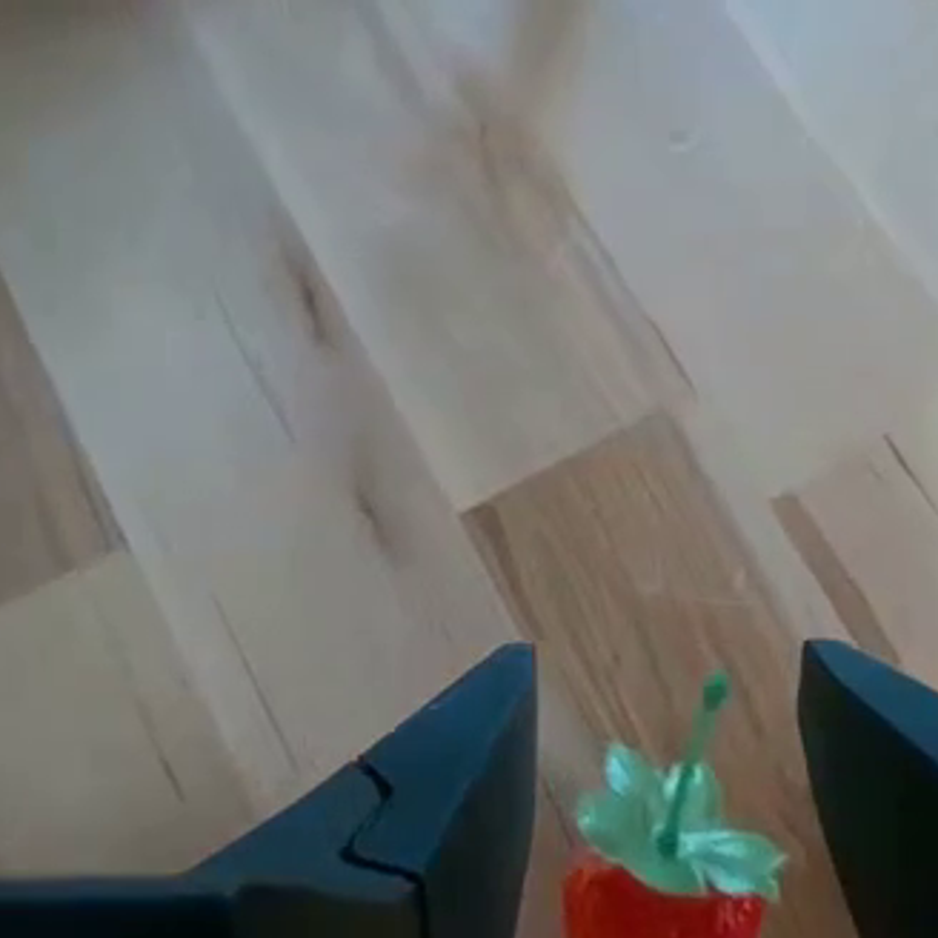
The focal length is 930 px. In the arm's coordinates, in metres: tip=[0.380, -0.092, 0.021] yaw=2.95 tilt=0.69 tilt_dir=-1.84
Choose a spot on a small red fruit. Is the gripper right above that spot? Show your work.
Small red fruit: pixel (662, 910)
Going straight down, the gripper lands at: (659, 700)
Error right in the picture ≈ -0.003 m
Error up in the picture ≈ -0.027 m
Picture right, in the arm's axes = (cos(yaw), sin(yaw)) = (cos(2.95), sin(2.95)) = (-0.982, 0.190)
Picture up, in the arm's axes = (-sin(yaw), cos(yaw)) = (-0.190, -0.982)
Move = error right × picture right + error up × picture up = -0.003 × (-0.982, 0.190) + (-0.027) × (-0.190, -0.982) = (0.008, 0.026) m
Target = tip + move = (0.380, -0.092) + (0.008, 0.026) = (0.388, -0.066) m
Distance to move = √(0.008² + 0.026²) = 0.027 m
Lined up (within 0.02 m)? 0.027 ≥ 0.02, so no
